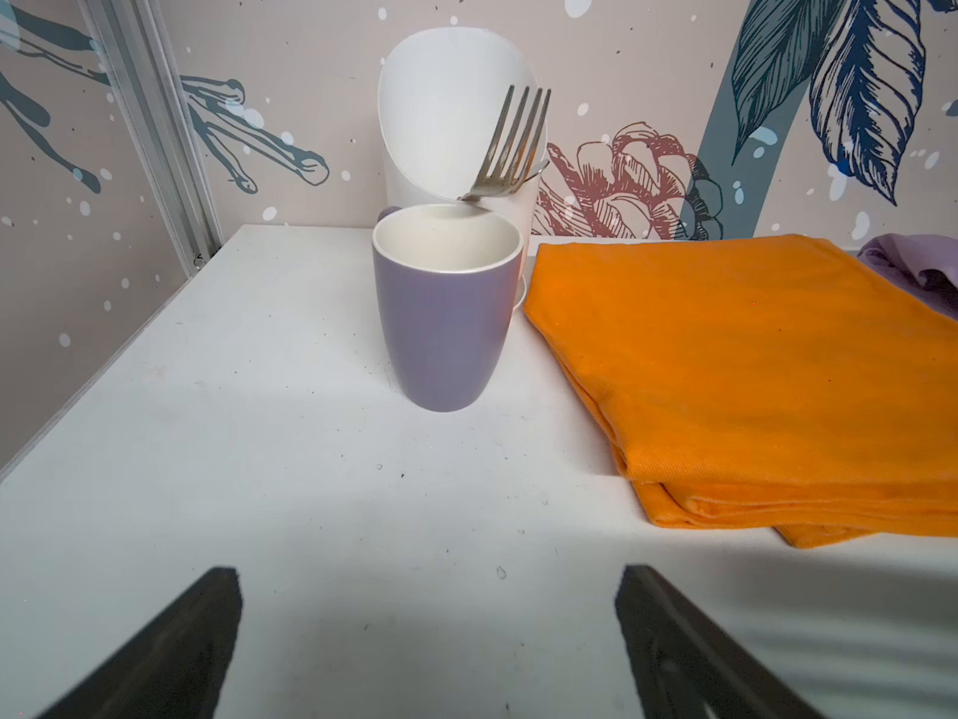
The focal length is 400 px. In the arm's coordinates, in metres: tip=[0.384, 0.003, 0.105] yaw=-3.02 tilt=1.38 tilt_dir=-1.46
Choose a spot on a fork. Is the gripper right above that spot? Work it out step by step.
Fork: pixel (496, 184)
Spot straight below the gripper: (429, 703)
Gap right in the image ≈ 0.033 m
Gap up in the image ≈ 0.171 m
Image right, in the arm's axes = (cos(yaw), sin(yaw)) = (cos(-3.02), sin(-3.02)) = (-0.993, -0.121)
Image up, in the arm's axes = (-sin(yaw), cos(yaw)) = (0.121, -0.993)
Move = gap right × image right + gap up × image up = 0.033 × (-0.993, -0.121) + 0.171 × (0.121, -0.993) = (-0.012, -0.174) m
Goal = tip + move = (0.384, 0.003) + (-0.012, -0.174) = (0.372, -0.171) m
Length of the move = √((-0.012)² + (-0.174)²) = 0.174 m
Lined up (within 0.02 m)? 0.174 ≥ 0.02, so no
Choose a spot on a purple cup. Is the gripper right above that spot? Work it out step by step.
Purple cup: pixel (448, 251)
Spot straight below the gripper: (429, 703)
Gap right in the image ≈ 0.011 m
Gap up in the image ≈ 0.197 m
Image right, in the arm's axes = (cos(yaw), sin(yaw)) = (cos(-3.02), sin(-3.02)) = (-0.993, -0.121)
Image up, in the arm's axes = (-sin(yaw), cos(yaw)) = (0.121, -0.993)
Move = gap right × image right + gap up × image up = 0.011 × (-0.993, -0.121) + 0.197 × (0.121, -0.993) = (0.013, -0.197) m
Goal = tip + move = (0.384, 0.003) + (0.013, -0.197) = (0.397, -0.194) m
Length of the move = √(0.013² + (-0.197)²) = 0.197 m
Lined up (within 0.02 m)? 0.197 ≥ 0.02, so no
